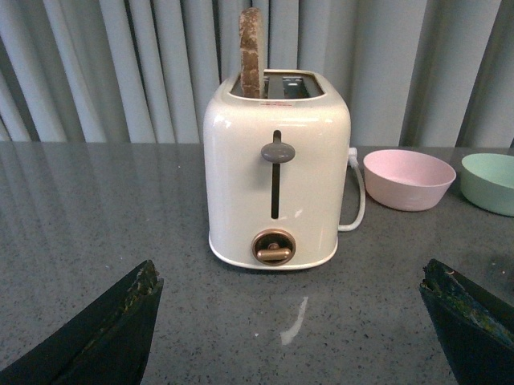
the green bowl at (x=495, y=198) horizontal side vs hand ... right
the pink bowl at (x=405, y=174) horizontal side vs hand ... right
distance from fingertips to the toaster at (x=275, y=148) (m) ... 0.142
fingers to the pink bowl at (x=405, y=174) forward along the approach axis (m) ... 0.358
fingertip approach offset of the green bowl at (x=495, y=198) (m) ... 0.273
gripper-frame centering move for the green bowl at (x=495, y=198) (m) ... 0.297 right, 0.136 down
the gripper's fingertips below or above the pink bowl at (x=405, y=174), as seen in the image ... below
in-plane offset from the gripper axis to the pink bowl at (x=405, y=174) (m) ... 0.218 right, 0.143 down
